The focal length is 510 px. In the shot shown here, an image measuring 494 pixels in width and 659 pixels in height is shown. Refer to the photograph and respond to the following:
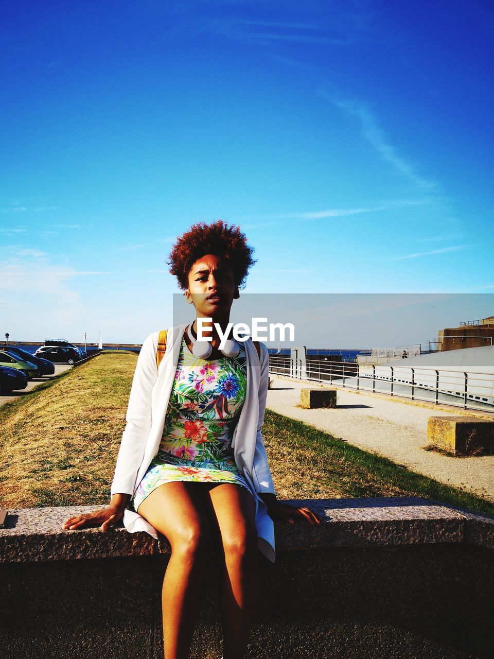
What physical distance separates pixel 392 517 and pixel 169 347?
1369 mm

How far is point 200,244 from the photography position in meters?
2.92

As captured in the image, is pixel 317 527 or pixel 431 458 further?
pixel 431 458

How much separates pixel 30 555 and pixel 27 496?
2.60 m

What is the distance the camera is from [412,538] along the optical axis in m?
2.46

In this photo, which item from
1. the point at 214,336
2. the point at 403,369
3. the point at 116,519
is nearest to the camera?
the point at 116,519

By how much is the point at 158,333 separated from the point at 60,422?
685 centimetres

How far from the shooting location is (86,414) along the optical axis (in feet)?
30.7

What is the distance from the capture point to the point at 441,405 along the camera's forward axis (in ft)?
47.0

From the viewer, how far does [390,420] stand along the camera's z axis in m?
12.1

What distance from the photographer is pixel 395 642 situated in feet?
8.31

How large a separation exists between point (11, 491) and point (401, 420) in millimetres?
9541

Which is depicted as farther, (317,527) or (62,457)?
(62,457)

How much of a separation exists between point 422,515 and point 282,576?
0.75 meters

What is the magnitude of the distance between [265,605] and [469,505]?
3.89 m

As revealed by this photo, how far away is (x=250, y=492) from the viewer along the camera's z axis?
235 centimetres

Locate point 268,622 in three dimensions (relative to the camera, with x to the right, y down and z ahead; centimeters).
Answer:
(10, 139, 243)

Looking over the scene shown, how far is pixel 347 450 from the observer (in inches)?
318

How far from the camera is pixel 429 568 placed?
2531mm

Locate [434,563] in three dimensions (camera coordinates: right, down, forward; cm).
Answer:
(93, 116, 254)

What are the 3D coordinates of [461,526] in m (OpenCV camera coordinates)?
(1.06, 0.97, 2.52)

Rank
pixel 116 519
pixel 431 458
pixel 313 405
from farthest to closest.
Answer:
pixel 313 405, pixel 431 458, pixel 116 519

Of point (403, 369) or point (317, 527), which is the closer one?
point (317, 527)
